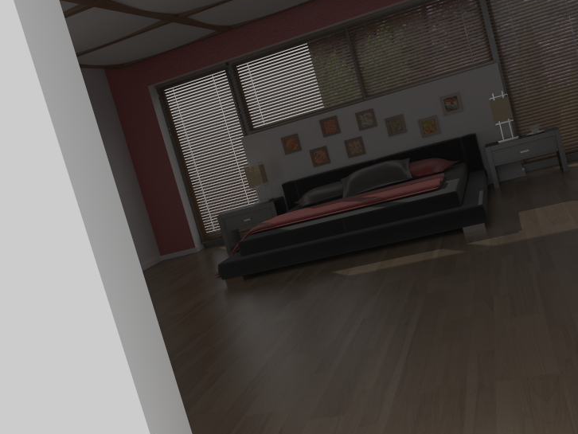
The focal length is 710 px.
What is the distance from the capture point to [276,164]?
8.14 metres

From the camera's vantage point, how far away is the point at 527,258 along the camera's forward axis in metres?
4.10

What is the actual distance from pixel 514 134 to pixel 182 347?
4.93 meters

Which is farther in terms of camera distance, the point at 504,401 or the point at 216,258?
the point at 216,258

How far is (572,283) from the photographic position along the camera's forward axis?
11.2 feet

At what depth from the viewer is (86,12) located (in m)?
5.42

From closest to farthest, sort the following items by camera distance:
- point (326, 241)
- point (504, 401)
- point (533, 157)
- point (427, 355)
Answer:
point (504, 401) < point (427, 355) < point (326, 241) < point (533, 157)

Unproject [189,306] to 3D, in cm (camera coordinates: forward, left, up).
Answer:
(543, 77, -69)

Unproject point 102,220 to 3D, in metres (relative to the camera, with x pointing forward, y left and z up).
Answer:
(1.79, 0.48, -0.01)

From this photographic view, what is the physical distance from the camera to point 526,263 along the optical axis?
3999 millimetres

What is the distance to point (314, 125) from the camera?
7945 millimetres

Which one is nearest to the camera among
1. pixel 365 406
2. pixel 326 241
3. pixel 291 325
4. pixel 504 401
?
pixel 504 401

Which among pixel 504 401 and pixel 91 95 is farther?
pixel 91 95

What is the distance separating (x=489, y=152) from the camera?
7072 mm

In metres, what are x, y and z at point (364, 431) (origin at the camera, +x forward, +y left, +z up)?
(2.40, -0.26, -0.73)

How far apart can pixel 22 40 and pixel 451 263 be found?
3.32m

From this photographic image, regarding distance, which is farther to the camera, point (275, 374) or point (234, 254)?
point (234, 254)

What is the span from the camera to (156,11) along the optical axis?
6.01m

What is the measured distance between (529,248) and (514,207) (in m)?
1.56

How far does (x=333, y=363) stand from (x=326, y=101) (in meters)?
5.34

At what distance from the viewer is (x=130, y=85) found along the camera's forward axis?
28.1ft

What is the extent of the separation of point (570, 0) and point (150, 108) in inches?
188

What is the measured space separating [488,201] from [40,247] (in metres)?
5.28
